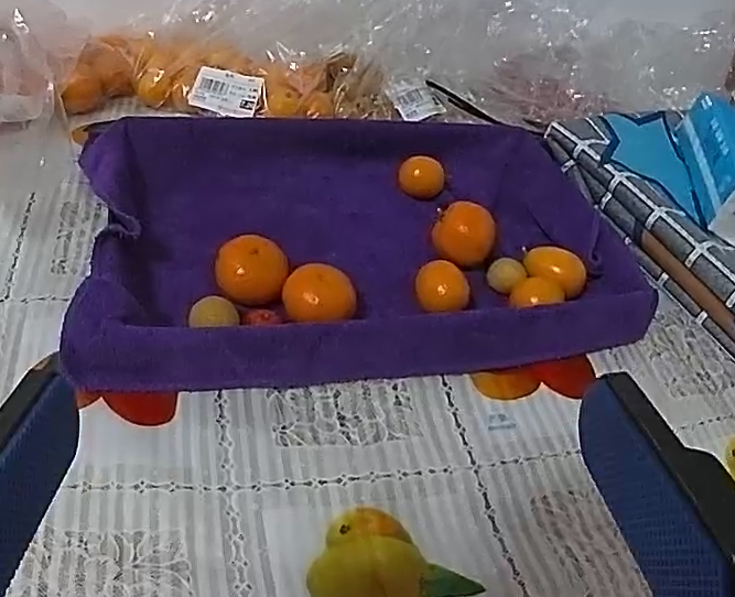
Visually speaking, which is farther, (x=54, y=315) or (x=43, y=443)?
(x=54, y=315)

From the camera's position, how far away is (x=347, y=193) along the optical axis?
48.6cm

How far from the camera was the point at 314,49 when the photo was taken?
0.558 metres

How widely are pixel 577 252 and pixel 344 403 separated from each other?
206mm

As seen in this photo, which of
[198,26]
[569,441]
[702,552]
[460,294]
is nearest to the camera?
[702,552]

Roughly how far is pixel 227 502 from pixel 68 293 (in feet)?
0.529

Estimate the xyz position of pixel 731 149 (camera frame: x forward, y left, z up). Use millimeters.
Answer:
(496, -305, 113)

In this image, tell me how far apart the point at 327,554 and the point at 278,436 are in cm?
6.9

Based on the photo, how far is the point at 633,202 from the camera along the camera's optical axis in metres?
0.477

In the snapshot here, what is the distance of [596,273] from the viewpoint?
1.484 feet

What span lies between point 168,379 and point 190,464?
0.047 metres

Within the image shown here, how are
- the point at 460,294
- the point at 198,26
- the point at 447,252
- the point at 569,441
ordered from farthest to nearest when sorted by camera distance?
the point at 198,26 > the point at 447,252 > the point at 460,294 > the point at 569,441

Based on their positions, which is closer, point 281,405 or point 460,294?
point 281,405

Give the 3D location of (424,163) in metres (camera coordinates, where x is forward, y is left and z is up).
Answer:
(0.485, -0.042, 0.097)

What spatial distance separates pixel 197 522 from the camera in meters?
0.288

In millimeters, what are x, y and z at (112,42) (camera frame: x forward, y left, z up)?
(538, 226, 222)

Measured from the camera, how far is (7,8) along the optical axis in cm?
35.4

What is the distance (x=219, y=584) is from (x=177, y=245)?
0.220m

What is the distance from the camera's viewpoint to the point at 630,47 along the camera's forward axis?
673 mm

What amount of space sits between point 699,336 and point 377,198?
0.257 meters

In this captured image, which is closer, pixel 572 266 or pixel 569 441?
pixel 569 441

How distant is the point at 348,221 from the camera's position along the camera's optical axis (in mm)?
463

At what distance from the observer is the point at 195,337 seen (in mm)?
322
